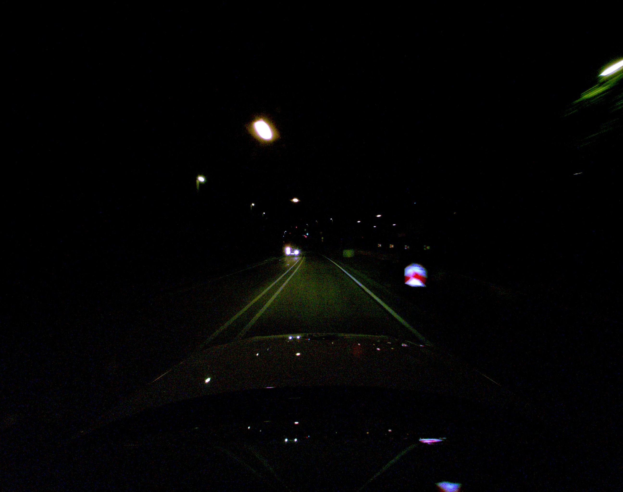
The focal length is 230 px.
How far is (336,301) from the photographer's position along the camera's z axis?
21.1 feet

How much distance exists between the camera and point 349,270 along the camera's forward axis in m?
14.5

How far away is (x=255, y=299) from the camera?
6.78m

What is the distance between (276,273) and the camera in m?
13.7

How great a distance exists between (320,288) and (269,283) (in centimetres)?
247

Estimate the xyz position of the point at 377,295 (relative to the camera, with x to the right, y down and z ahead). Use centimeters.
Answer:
(188, 153, 712)

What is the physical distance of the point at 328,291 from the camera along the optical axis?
7.87 m

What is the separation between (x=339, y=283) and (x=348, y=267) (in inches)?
253

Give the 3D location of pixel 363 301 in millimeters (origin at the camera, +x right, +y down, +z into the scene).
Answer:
(1325, 1562, 6458)

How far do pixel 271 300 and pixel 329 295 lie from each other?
5.88ft

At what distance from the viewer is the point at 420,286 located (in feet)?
22.0

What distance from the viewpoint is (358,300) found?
6.54m

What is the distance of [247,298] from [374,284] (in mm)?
4553

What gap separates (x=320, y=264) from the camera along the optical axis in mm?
19908

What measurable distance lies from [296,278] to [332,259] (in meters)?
14.9

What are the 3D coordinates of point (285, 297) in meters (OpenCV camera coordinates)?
(-0.92, 1.58, 7.01)

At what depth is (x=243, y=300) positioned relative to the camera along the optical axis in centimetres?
672
